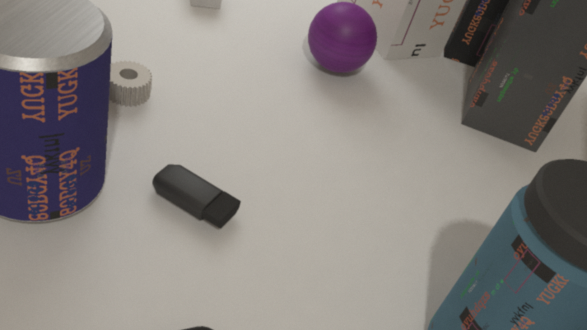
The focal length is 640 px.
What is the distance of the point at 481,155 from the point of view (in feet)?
1.66

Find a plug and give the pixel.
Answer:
(195,195)

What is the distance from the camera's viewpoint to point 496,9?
1.845ft

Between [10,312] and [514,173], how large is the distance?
1.199ft

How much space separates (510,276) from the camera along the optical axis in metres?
0.29

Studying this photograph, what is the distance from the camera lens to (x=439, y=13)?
1.837 ft

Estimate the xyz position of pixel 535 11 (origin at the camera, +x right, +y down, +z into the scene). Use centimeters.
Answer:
(17.2, -10.9, 45.5)

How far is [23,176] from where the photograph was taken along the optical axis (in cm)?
33.1

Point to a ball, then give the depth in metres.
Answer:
(342, 37), 0.500 metres

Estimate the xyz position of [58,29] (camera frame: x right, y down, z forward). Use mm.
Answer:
(-111, -64, 309)

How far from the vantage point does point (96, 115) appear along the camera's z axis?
1.094 feet

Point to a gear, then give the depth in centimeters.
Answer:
(129, 83), 44.1 centimeters

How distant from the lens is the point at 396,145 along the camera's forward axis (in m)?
0.49

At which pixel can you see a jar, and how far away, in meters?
(546, 276), 0.272 meters

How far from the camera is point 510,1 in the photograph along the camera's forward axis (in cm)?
51.9
